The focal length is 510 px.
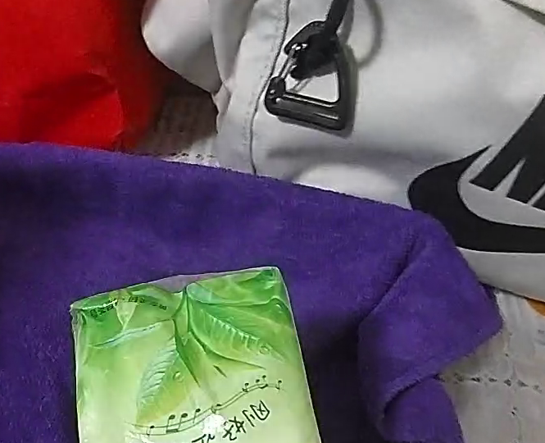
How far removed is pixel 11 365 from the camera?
0.170 metres

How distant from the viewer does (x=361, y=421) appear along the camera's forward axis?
15.7 centimetres

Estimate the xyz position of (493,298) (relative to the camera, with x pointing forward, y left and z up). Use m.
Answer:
(0.215, -0.102, -0.030)

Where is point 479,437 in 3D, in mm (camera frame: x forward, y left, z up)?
(166, -80, -76)

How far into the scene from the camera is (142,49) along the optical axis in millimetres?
246

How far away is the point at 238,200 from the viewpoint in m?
0.203

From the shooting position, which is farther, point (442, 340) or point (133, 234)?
point (133, 234)

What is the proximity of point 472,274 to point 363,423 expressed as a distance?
7.1cm

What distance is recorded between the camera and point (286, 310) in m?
0.112

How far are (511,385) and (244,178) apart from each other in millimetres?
138

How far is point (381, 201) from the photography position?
0.655 ft

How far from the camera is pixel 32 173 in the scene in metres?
0.215

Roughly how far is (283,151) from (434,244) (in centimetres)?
6.8

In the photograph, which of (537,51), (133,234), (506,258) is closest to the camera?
(537,51)

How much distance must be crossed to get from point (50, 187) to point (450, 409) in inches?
7.41

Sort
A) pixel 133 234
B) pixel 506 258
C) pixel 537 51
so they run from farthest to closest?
pixel 133 234 → pixel 506 258 → pixel 537 51

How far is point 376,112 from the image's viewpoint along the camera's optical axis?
0.173 m

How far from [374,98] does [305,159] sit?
0.041 m

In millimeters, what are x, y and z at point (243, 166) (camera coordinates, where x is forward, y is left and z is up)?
(214, 12, 23)

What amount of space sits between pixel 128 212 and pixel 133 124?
6.0cm

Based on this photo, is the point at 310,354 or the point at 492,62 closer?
the point at 492,62

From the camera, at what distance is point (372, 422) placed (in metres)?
0.145
